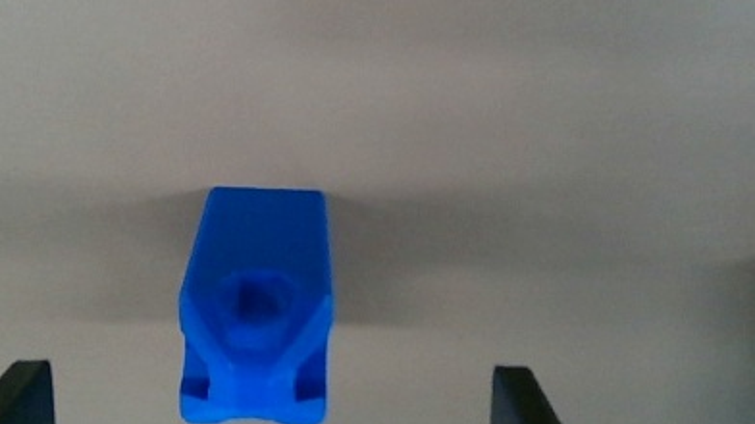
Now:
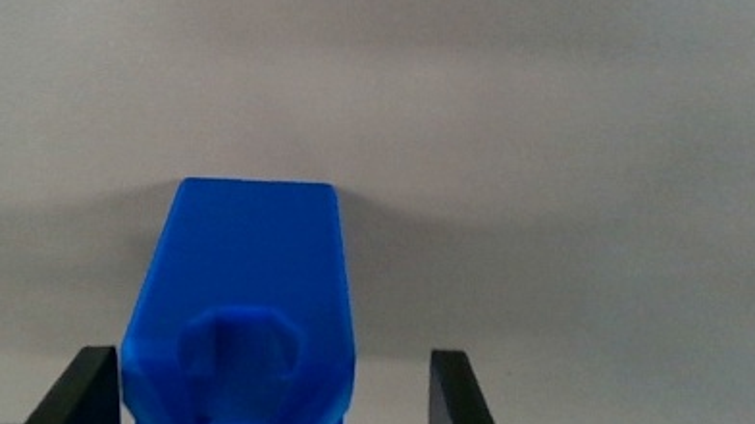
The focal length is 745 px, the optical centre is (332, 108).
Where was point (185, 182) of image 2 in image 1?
[214, 188]
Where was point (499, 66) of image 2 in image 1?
[443, 101]
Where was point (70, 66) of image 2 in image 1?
[129, 101]
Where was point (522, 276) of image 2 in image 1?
[465, 258]
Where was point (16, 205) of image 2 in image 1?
[86, 204]
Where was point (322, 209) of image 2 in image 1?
[313, 205]
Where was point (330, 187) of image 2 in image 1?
[319, 190]
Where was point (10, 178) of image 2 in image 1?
[83, 183]
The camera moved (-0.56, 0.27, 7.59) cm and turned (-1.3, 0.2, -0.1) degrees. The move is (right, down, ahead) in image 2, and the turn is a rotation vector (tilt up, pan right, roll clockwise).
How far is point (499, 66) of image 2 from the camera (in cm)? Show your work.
In image 1: (443, 101)
Lens distortion: small
Without the rotation = (443, 101) rotated by (1.3, -0.2, 0.1) degrees = (440, 84)
Parallax in x = 440 − 499 = -59 px
Pixels from centre = 440 − 332 = 108 px
Depth = (focal length × move right − pixels from centre × move ahead) ÷ parallax = (745 × (-0.56) − 108 × 7.59) ÷ (-59) = (-417.2 − 819.72) ÷ (-59) = -1236.92 ÷ (-59) = 21.0 cm
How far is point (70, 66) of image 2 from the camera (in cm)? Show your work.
In image 1: (129, 101)
Lens distortion: small
Without the rotation = (129, 101) rotated by (1.3, -0.2, 0.1) degrees = (126, 84)
Parallax in x = 126 − 70 = 56 px
Pixels from centre = 126 − 332 = -206 px
Depth = (focal length × move right − pixels from centre × move ahead) ÷ parallax = (745 × (-0.56) − (-206) × 7.59) ÷ 56 = (-417.2 − (-1563.54)) ÷ 56 = 1146.34 ÷ 56 = 20.5 cm
